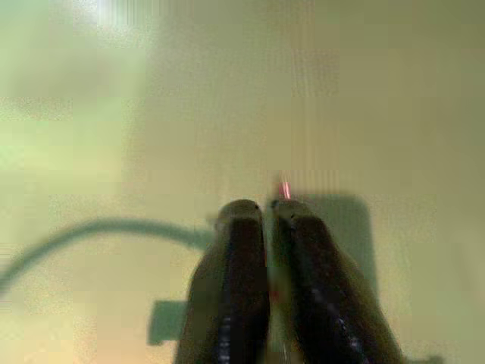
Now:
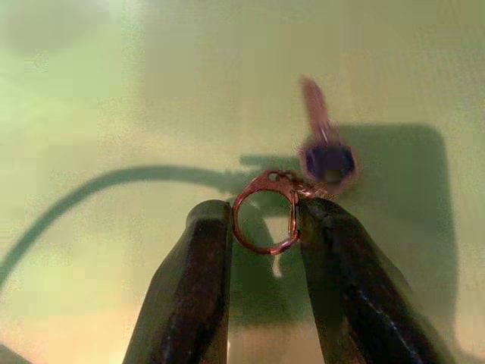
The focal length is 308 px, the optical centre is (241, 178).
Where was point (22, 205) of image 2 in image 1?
out of view
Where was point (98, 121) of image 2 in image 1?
[88, 172]
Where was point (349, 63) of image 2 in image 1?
[317, 161]
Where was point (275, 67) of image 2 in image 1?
[256, 153]
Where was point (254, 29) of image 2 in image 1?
[242, 117]
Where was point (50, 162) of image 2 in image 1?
[32, 204]
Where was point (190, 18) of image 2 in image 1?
[189, 95]
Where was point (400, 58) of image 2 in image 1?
[357, 165]
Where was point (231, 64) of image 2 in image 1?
[219, 143]
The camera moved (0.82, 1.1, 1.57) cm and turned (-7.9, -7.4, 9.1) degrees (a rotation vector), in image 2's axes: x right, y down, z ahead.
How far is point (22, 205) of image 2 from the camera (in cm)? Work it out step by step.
Match in image 1: out of view, so can't triangulate
Estimated depth ≈ 11.7 cm
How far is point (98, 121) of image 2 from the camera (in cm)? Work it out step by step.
Match in image 1: (88, 172)
Lens distortion: small
With the camera's turn undone = (88, 172) rotated by (7.9, 7.4, -9.1) degrees = (132, 151)
Shift in x = 132 - 98 = 34 px
Pixels from centre = 132 - 241 = -109 px
Depth = (focal length · move right - pixels from centre · move ahead) / shift = (308 · 0.82 - (-109) · 1.57) / 34 = (252.56 - (-171.13)) / 34 = 423.69 / 34 = 12.5 cm
